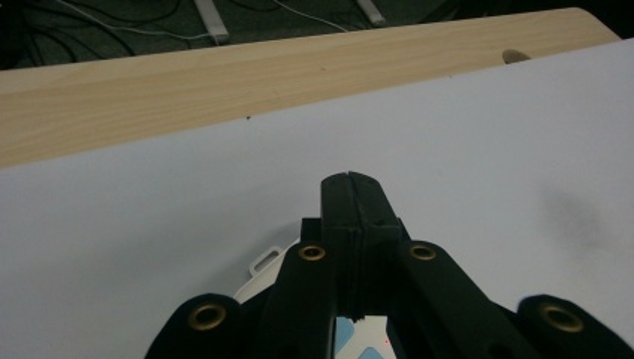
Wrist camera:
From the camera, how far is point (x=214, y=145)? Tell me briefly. 21.0 centimeters or so.
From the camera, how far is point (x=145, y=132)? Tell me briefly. 22.7 centimeters or so.
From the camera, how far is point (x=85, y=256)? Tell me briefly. 16.2 centimeters or so.
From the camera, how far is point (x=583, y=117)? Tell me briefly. 32.4 centimeters or so.
